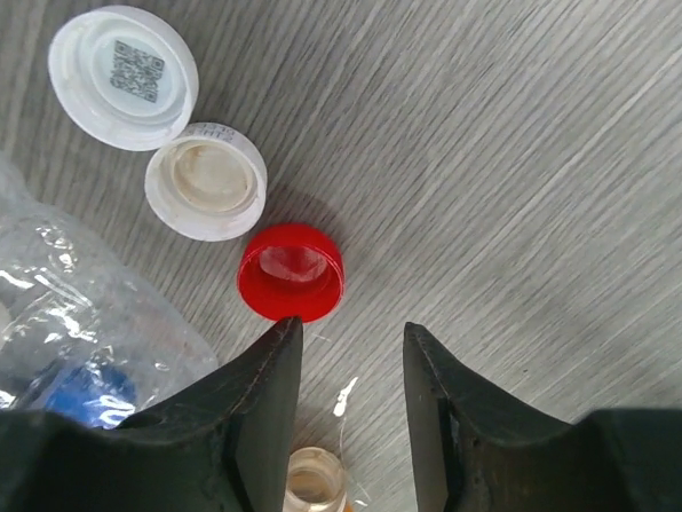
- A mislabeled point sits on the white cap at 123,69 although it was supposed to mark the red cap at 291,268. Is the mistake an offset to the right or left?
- left
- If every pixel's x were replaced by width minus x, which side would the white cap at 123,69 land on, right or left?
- right
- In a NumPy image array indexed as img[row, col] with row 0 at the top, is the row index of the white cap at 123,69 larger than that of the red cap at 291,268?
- no
